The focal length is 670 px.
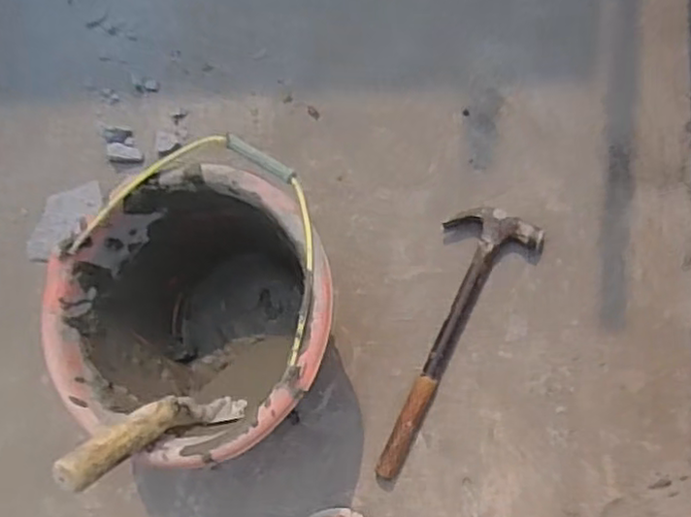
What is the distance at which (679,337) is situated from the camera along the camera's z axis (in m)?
0.739

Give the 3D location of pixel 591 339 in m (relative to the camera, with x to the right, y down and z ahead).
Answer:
(0.300, 0.099, 0.772)

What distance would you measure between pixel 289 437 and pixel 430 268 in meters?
0.273

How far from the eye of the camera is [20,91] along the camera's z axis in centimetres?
100.2

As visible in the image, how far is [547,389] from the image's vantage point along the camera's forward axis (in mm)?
773

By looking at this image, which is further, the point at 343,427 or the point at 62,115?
the point at 62,115

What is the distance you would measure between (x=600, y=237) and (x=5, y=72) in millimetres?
822

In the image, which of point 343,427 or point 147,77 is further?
point 147,77

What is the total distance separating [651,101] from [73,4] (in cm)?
78.3

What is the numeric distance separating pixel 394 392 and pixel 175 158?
360mm

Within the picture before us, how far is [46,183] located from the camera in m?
0.981

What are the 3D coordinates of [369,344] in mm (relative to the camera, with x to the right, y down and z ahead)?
(32, 108, 825)

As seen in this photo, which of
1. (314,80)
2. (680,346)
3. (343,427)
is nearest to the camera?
(680,346)

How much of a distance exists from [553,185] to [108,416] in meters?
0.560

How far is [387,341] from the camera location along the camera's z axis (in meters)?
0.821

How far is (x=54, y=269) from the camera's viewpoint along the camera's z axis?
2.340 ft

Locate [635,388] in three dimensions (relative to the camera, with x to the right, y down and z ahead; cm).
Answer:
(34.7, 15.5, 74.7)

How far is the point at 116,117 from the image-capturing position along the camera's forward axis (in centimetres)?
95.8

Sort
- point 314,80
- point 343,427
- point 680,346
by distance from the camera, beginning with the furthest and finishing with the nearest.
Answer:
point 314,80
point 343,427
point 680,346

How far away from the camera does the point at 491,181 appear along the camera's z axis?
0.823 metres

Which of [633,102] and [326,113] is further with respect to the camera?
[326,113]

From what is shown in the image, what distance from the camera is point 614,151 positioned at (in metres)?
0.793

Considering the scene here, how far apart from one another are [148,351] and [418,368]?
316mm
